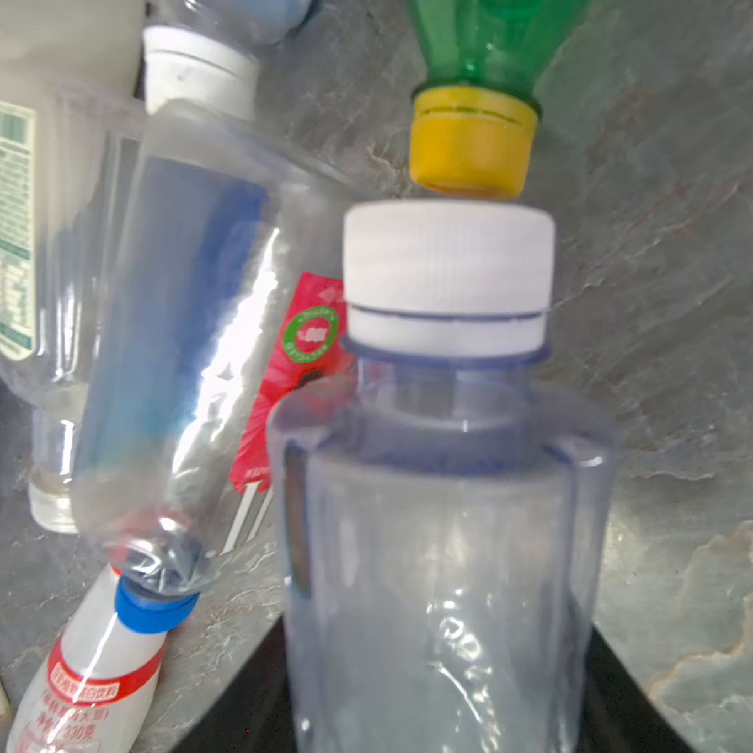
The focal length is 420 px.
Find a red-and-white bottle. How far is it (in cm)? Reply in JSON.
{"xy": [88, 696], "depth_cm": 18.9}
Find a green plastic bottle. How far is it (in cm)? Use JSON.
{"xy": [489, 42], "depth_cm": 9.2}
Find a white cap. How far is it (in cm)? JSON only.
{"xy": [196, 69], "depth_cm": 12.2}
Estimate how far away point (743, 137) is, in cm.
11.2
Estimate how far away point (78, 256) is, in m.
0.137
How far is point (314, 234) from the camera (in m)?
0.099
